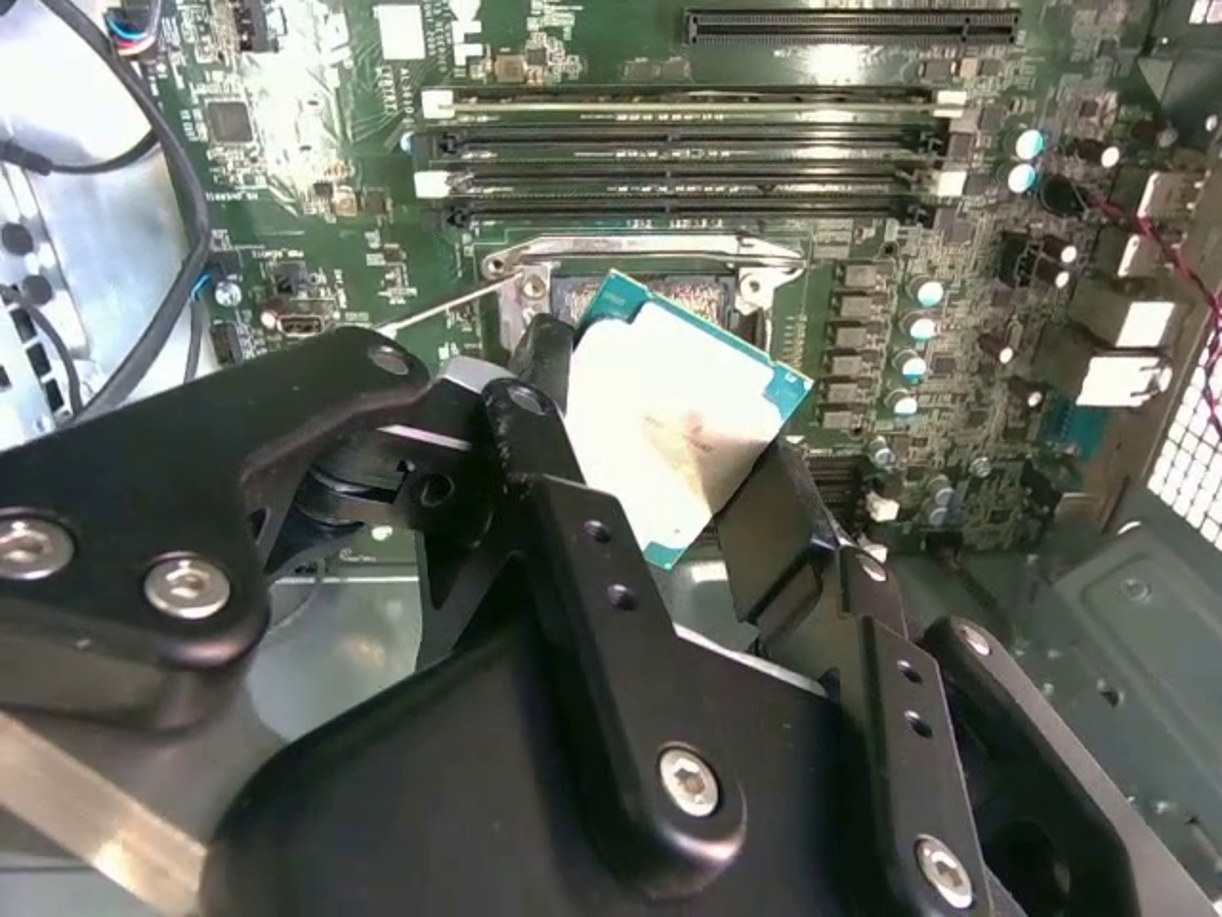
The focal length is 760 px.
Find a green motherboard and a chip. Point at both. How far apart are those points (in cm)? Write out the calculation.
Green motherboard: pixel (821, 176), depth ≈ 22.9 cm
Chip: pixel (226, 119), depth ≈ 21.9 cm
Gap across the image ≈ 17.7 cm
Depth gap = 22.9 - 21.9 = 1.0 cm
Distance = sqrt(gap across the image^2 + depth gap^2) = sqrt(17.7^2 + 1.0^2) = 17.7 cm
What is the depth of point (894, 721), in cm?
8.3
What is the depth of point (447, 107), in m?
0.201
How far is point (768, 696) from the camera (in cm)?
8.7
